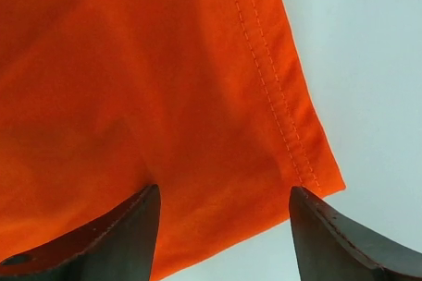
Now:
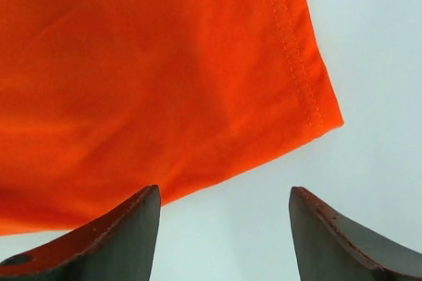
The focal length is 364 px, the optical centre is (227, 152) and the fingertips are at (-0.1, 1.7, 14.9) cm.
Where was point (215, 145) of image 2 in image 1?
[195, 222]
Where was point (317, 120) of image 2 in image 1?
[315, 187]
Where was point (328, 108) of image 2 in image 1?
[327, 174]
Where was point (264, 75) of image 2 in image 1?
[248, 140]
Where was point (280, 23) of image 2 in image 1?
[265, 79]
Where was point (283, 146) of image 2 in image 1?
[276, 216]
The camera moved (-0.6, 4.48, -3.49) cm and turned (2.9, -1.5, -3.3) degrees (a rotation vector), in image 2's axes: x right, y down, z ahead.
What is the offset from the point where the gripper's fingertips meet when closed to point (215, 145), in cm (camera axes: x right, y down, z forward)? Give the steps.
In image 1: (195, 222)
Lens distortion: small
With the camera's turn undone = (195, 222) rotated by (-2.9, 1.5, 3.3) degrees = (200, 239)
Shift in y = 239 − 145 = 94 px
Pixels from centre = 239 − 152 = 87 px
Depth = (focal length × move down − pixels from centre × move ahead) ÷ shift = (364 × 4.48 − 87 × (-3.49)) ÷ 94 = (1630.72 − (-303.63)) ÷ 94 = 1934.35 ÷ 94 = 20.6 cm
Right of the camera = (x − centre x) × depth ÷ focal length = (215 − 227) × 20.6 ÷ 364 = -0.7 cm
Down from the camera = (y − centre y) × depth ÷ focal length = (145 − 152) × 20.6 ÷ 364 = -0.4 cm
Offset = (right, down, depth) − fingertips = (-0.7, -0.4, 20.6) − (-0.1, 1.7, 14.9) = (-0.6, -2.1, 5.7) cm
Between the fingers? no
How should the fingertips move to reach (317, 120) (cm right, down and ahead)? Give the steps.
In image 1: (315, 187)
Lens distortion: small
With the camera's turn undone = (315, 187) rotated by (-2.9, 1.5, 3.3) degrees = (323, 211)
Shift in y = 211 − 120 = 91 px
Pixels from centre = 211 − 152 = 59 px
Depth = (focal length × move down − pixels from centre × move ahead) ÷ shift = (364 × 4.48 − 59 × (-3.49)) ÷ 91 = (1630.72 − (-205.91)) ÷ 91 = 1836.63 ÷ 91 = 20.2 cm
Right of the camera = (x − centre x) × depth ÷ focal length = (317 − 227) × 20.2 ÷ 364 = 5.0 cm
Down from the camera = (y − centre y) × depth ÷ focal length = (120 − 152) × 20.2 ÷ 364 = -1.8 cm
Offset = (right, down, depth) − fingertips = (5.0, -1.8, 20.2) − (-0.1, 1.7, 14.9) = (5.1, -3.5, 5.3) cm
Between the fingers? no
